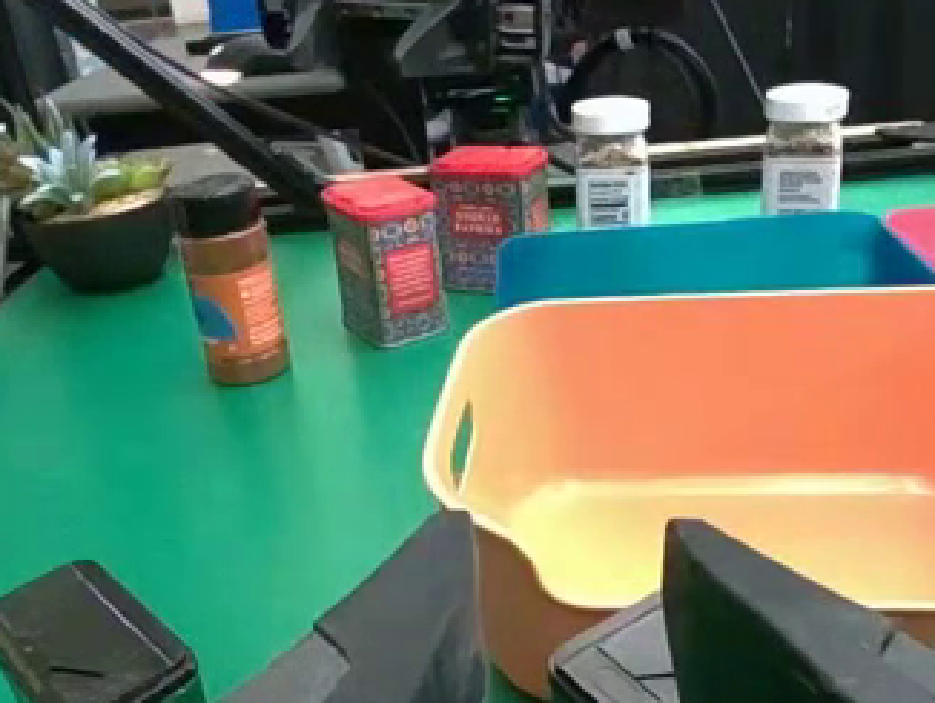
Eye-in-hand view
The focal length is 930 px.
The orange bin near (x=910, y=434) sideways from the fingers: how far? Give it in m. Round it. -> 0.15 m right.
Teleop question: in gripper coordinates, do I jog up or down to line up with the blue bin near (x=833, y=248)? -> Down.
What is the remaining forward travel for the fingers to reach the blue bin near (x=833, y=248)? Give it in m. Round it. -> 0.37 m.
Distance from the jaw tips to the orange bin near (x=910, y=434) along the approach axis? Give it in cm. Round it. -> 23 cm.
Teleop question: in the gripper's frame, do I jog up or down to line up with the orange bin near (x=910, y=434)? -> Down.
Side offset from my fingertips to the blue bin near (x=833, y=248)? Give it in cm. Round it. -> 17 cm right.
